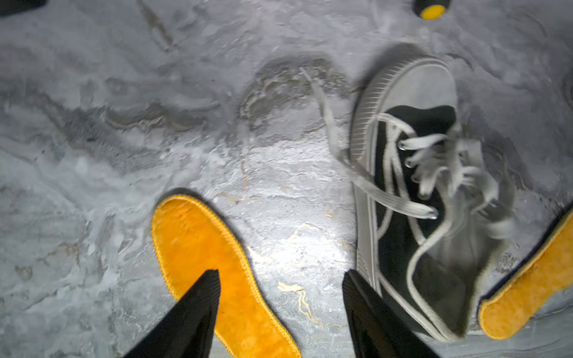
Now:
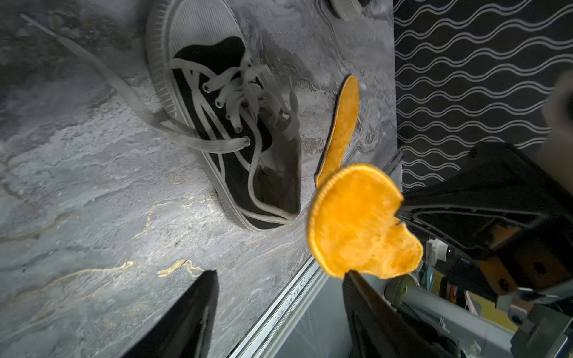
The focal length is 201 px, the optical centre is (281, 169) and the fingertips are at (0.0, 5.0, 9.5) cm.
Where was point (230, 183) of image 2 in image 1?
[385, 245]
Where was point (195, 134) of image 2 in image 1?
[371, 181]
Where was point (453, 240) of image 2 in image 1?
out of view
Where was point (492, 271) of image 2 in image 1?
out of view
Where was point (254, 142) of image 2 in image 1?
[442, 218]
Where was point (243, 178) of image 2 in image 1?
[408, 250]
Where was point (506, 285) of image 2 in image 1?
out of view
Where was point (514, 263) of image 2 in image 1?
out of view
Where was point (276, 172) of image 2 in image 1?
[437, 263]
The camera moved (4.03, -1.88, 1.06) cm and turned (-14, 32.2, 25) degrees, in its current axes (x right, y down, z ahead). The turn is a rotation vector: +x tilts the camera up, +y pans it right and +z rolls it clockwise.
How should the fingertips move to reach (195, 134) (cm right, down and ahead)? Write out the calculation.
Same point in image 1: (371, 181)
Lens distortion: small
Without the rotation = (371, 181) rotated by (14, -32.2, -25) degrees = (242, 119)
Parallax in x = 242 - 195 = 47 px
Pixels from centre = 242 - 281 = -39 px
Depth = (focal length × move right - pixels from centre × move ahead) / parallax = (201 × 4.03 - (-39) × 1.06) / 47 = (810.03 - (-41.34)) / 47 = 851.37 / 47 = 18.1 cm
Right of the camera ≈ -7.8 cm
Down from the camera ≈ -2.9 cm
Offset = (right, down, depth) - fingertips = (-7.8, -2.9, 18.1) - (0.0, 5.0, 9.5) = (-7.8, -7.9, 8.6) cm
Between the fingers? no
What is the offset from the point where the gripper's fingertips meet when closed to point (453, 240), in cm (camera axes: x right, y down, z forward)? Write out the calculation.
Same point in image 1: out of view, so can't triangulate
Depth ≈ 17.1 cm
Right of the camera ≈ 14.7 cm
Down from the camera ≈ 5.7 cm
Offset = (right, down, depth) - fingertips = (14.7, 5.7, 17.1) - (0.0, 5.0, 9.5) = (14.7, 0.7, 7.6) cm
Between the fingers? no
